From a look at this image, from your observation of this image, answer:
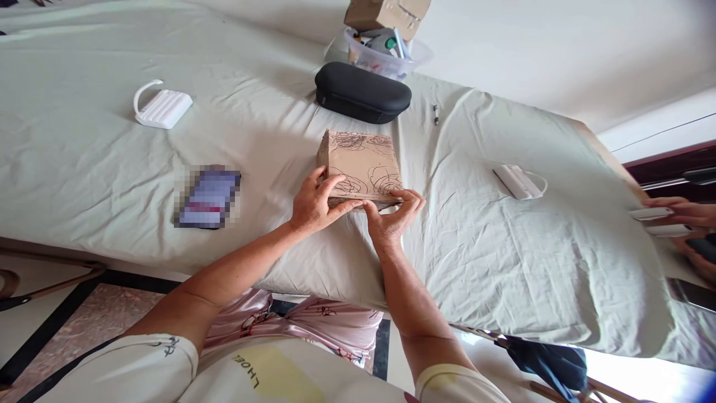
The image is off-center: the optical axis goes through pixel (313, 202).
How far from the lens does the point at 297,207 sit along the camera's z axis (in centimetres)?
30.8

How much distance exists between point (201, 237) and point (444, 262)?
0.506 m

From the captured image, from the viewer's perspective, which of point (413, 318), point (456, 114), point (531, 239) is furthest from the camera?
point (456, 114)

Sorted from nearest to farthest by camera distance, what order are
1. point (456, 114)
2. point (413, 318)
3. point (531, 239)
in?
point (413, 318)
point (531, 239)
point (456, 114)

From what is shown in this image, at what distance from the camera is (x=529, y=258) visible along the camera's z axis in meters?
0.438

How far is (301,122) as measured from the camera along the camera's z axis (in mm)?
510

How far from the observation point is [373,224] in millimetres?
312

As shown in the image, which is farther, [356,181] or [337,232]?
[337,232]

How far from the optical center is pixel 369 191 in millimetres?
304

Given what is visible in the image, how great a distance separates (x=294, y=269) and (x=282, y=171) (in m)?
0.277

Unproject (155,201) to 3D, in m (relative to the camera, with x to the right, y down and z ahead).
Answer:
(-0.303, -0.003, 0.339)

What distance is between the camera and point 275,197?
15.16 inches

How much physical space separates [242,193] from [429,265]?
453 millimetres

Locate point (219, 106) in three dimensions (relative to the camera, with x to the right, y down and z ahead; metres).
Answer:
(-0.259, -0.351, 0.486)

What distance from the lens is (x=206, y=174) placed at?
1.215 ft

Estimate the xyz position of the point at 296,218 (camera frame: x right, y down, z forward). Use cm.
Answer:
(-2.8, 3.6, 30.2)

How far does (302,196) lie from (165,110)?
1.397 ft

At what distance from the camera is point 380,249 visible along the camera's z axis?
31.8cm

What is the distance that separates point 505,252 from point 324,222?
0.488 meters

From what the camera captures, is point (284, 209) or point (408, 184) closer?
point (284, 209)

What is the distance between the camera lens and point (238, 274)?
265 mm

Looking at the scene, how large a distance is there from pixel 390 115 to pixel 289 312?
764 mm

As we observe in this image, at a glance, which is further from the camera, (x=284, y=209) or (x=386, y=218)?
(x=284, y=209)
